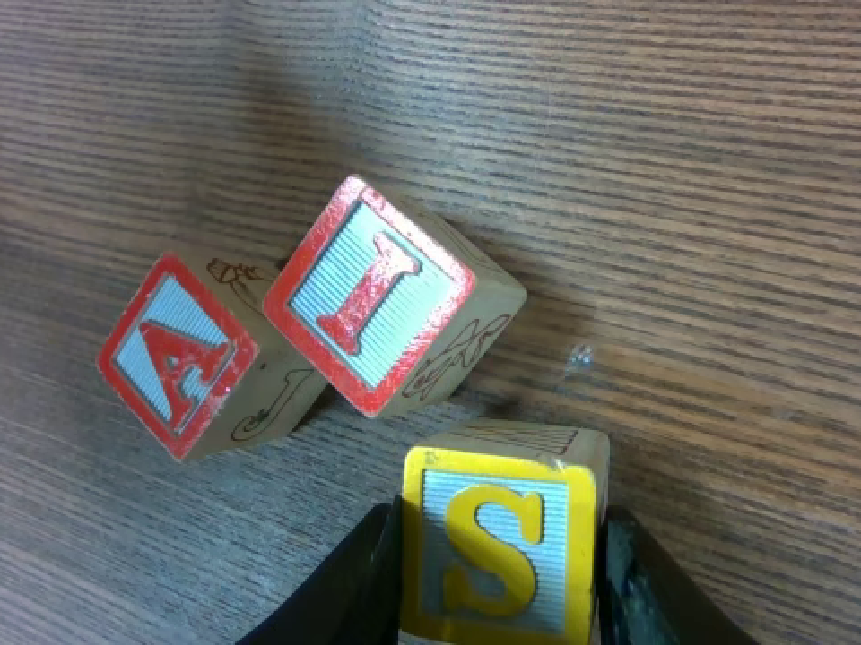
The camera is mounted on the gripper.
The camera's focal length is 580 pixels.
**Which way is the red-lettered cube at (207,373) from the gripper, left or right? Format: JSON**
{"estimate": "left"}

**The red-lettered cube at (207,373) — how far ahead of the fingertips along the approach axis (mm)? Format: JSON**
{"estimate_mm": 19}

